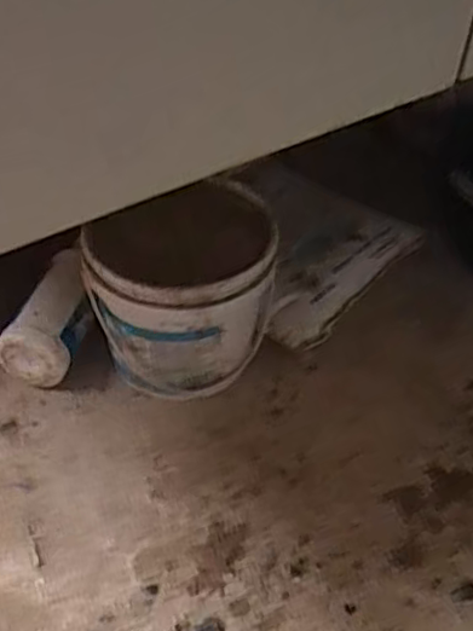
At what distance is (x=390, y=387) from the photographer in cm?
71.4

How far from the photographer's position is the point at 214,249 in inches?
27.43

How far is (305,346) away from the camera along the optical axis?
2.357 feet

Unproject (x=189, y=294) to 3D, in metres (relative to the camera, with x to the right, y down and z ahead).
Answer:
(-0.037, -0.016, 0.584)

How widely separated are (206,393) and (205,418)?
2.8 cm

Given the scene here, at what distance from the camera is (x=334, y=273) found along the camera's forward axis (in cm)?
75.2

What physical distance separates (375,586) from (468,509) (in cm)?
10.9

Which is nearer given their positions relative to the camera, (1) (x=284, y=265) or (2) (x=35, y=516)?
(2) (x=35, y=516)

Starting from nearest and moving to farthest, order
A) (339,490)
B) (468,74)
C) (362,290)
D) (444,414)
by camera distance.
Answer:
1. (468,74)
2. (339,490)
3. (444,414)
4. (362,290)

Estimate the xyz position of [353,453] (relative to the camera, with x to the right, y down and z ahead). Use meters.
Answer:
(0.101, 0.121, 0.657)

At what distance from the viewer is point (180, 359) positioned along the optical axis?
64.2 centimetres

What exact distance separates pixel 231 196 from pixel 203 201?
0.081 ft

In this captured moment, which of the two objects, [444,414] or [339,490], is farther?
[444,414]

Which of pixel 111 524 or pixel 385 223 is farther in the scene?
pixel 385 223

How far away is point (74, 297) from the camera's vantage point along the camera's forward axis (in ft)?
2.270

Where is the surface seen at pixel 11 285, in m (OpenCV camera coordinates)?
(-0.235, -0.030, 0.769)

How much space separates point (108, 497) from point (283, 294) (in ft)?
0.841

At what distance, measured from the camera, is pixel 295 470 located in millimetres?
642

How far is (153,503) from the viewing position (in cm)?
61.4

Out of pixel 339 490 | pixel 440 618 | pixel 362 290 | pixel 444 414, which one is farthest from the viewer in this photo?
pixel 362 290

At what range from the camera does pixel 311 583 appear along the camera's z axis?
0.572 meters

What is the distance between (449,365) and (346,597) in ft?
0.887

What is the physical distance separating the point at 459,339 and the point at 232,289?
28.3 centimetres
